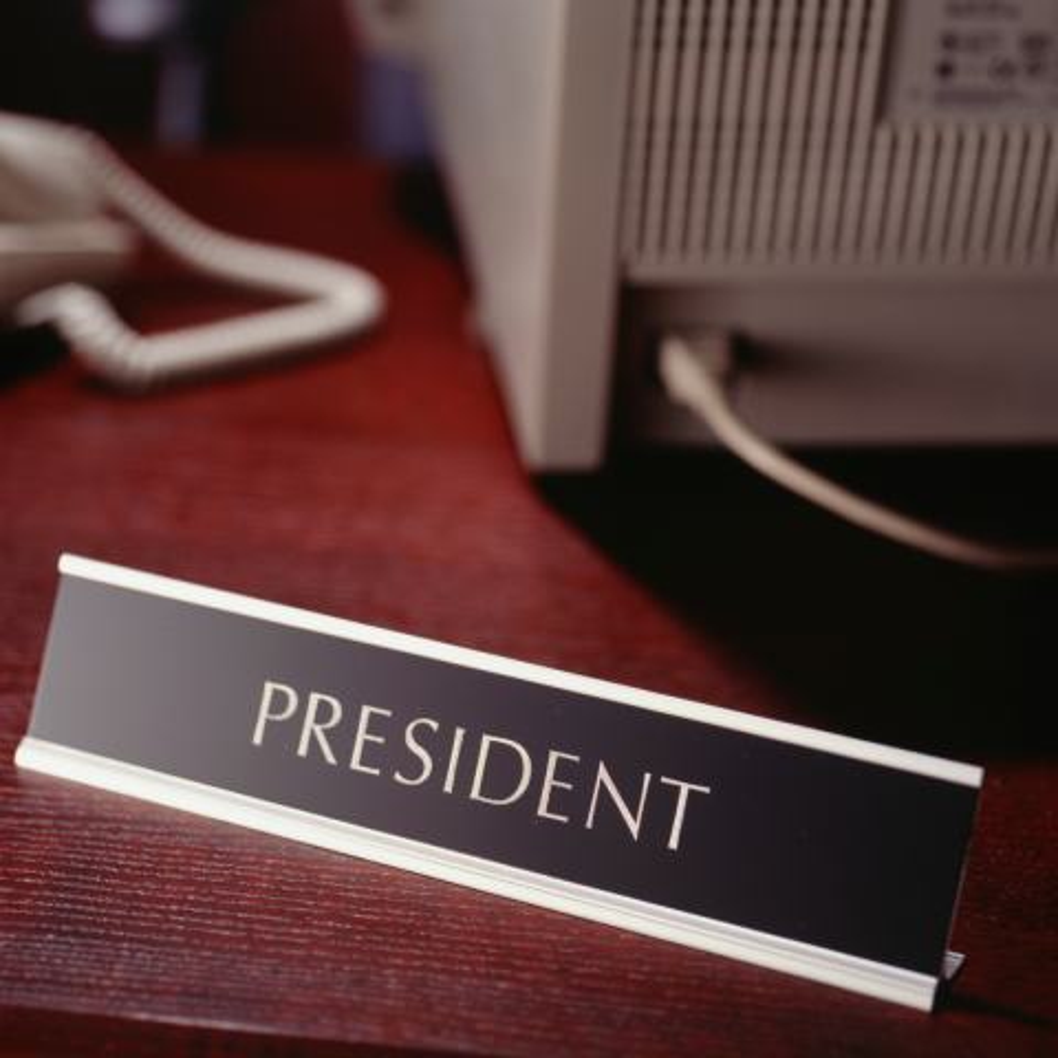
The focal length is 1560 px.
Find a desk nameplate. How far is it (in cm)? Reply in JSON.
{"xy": [508, 781], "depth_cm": 33.0}
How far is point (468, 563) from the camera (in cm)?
47.0
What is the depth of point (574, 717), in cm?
32.7
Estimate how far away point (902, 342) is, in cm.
47.6
